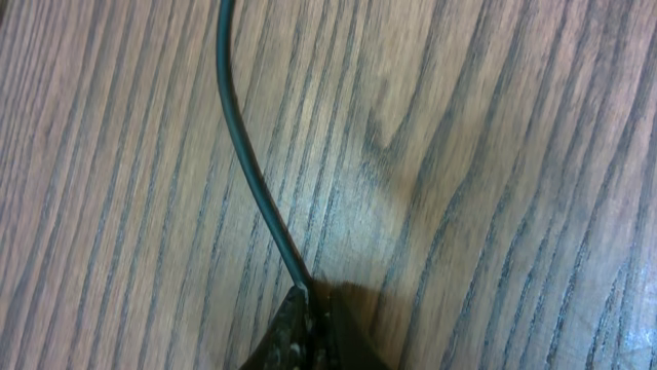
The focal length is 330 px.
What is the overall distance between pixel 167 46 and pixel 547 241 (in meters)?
0.137

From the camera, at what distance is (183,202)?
11.3 cm

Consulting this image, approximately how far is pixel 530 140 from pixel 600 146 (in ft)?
0.057

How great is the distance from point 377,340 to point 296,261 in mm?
33

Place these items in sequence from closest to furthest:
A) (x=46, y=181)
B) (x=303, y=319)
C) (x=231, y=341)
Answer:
(x=303, y=319) < (x=231, y=341) < (x=46, y=181)

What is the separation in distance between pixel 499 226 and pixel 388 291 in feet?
0.118

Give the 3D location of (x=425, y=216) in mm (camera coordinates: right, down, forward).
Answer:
(29, 10, 97)

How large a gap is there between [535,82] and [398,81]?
38 mm

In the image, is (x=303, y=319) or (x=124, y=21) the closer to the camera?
(x=303, y=319)

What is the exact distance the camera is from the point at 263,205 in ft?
0.347

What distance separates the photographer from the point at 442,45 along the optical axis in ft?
0.326

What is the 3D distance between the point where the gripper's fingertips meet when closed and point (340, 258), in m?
0.014

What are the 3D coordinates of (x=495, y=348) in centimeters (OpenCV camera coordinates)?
(4.6, 4.5, 9.0)

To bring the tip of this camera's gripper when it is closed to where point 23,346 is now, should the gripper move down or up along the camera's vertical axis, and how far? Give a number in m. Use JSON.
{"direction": "down", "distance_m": 0.025}

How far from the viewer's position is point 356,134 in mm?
103

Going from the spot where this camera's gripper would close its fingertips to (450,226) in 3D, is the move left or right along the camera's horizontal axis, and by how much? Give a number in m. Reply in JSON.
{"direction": "right", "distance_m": 0.036}

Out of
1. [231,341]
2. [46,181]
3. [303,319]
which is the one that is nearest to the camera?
[303,319]

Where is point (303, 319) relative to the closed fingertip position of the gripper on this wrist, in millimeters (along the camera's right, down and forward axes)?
(-5, -4, -19)

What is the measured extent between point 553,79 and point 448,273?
0.062m

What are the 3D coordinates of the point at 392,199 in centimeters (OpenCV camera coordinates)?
(2.0, 0.5, 9.9)

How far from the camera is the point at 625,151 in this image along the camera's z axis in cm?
8.7

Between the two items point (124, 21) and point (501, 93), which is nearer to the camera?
point (501, 93)

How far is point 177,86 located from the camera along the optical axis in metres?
0.117

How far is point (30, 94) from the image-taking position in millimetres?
131

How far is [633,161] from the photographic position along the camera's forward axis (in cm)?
8.7

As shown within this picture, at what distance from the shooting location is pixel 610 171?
88 millimetres

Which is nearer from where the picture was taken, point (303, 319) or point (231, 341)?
point (303, 319)
